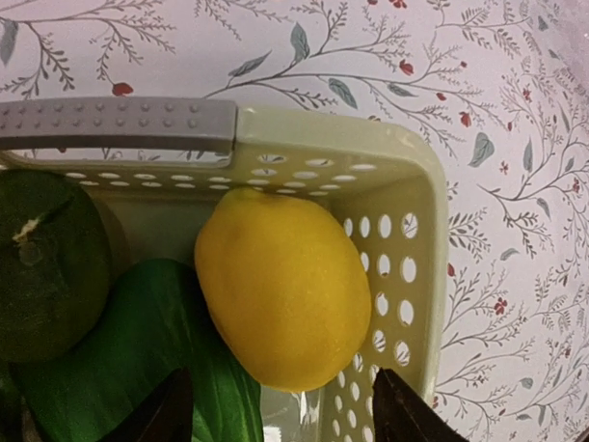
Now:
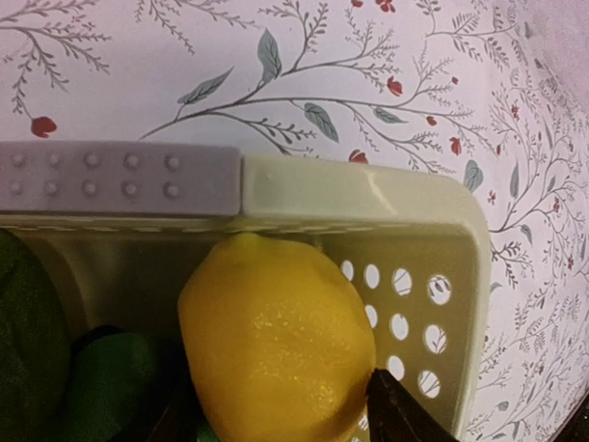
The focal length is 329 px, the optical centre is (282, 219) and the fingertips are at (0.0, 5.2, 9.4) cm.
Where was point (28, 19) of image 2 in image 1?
[108, 13]
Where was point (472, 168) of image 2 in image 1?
[483, 139]
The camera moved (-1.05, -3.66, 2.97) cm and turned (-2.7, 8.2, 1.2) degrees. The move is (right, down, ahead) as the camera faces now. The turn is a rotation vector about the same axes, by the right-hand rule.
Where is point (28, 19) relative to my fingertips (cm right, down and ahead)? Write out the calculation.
Match in image 1: (108, 13)
Lens distortion: noticeable, but triangulation still works here
Corrected for the turn = (108, 13) rotated by (2.7, -8.2, -1.2) degrees = (30, -26)
Parallax in y = -26 - 19 = -45 px
Pixels from centre = -26 - 219 = -245 px
Depth = (focal length * move down - pixels from centre * move ahead) / parallax = (329 * (-3.66) - (-245) * 2.97) / (-45) = (-1204.14 - (-727.65)) / (-45) = -476.49 / (-45) = 10.6 cm
Right of the camera: about -12.3 cm
Down from the camera: about -9.7 cm
From the fingertips = (right, down, depth) - fingertips = (-12.3, -9.7, 10.6) - (0.0, 5.2, 9.4) = (-12.3, -14.9, 1.2) cm
Would the fingertips close on that exact spot? no
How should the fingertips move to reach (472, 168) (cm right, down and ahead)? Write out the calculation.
Match in image 1: (483, 139)
Lens distortion: too large to triangulate
Depth by eye: about 18.8 cm
Right of the camera: about 12.4 cm
Down from the camera: about -3.3 cm
From the fingertips = (right, down, depth) - fingertips = (12.4, -3.3, 18.8) - (0.0, 5.2, 9.4) = (12.4, -8.5, 9.4) cm
Would the fingertips close on that exact spot? no
